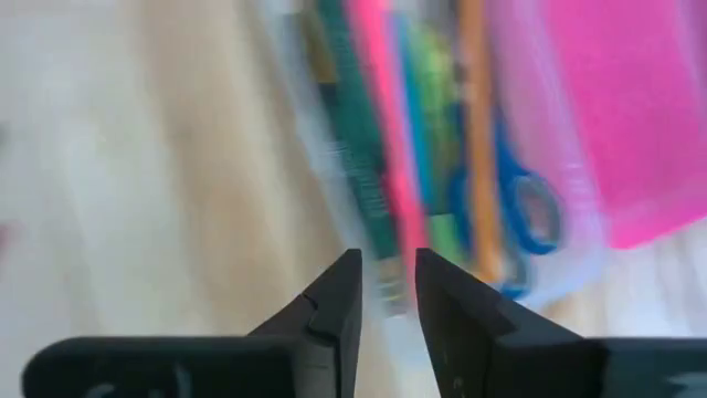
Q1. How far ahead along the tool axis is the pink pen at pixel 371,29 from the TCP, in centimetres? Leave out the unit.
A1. 9.3

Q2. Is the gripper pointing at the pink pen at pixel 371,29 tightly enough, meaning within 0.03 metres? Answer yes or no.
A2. no

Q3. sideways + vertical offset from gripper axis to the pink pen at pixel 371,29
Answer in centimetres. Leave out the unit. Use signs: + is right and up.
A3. -0.3, 7.3

